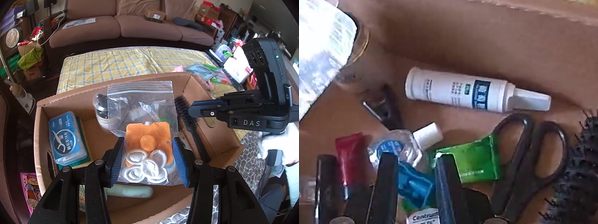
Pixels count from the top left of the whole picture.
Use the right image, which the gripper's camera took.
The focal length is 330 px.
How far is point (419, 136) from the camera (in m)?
0.23
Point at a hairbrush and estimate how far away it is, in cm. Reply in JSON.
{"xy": [587, 170], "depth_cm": 18.3}
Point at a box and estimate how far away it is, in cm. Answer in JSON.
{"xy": [502, 37], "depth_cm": 19.3}
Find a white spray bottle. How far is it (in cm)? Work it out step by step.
Location: (468, 90)
Endpoints: (405, 83), (550, 103)
Apparent span = sqrt((550 - 405)^2 + (103 - 83)^2) = 146 px
Actual span ≈ 10.6 cm
Depth = focal length * actual span / apparent span = 330 * 10.6 / 146 = 24.0 cm
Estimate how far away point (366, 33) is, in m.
0.23
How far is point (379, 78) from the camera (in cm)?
25.5
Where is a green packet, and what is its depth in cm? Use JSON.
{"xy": [468, 158], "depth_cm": 21.5}
